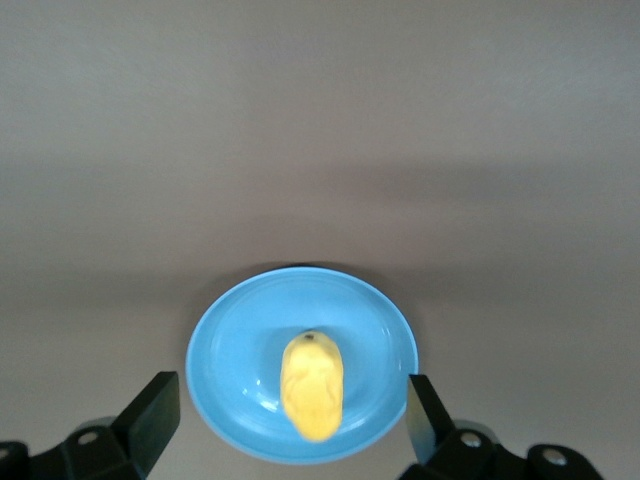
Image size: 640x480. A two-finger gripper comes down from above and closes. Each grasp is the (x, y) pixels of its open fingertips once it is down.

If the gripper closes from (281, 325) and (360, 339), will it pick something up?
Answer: No

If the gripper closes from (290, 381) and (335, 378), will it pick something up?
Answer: No

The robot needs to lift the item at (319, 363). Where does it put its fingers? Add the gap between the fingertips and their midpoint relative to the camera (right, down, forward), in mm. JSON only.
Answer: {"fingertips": [[271, 379], [354, 380]], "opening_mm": 71, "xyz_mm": [-8, 119, 333]}

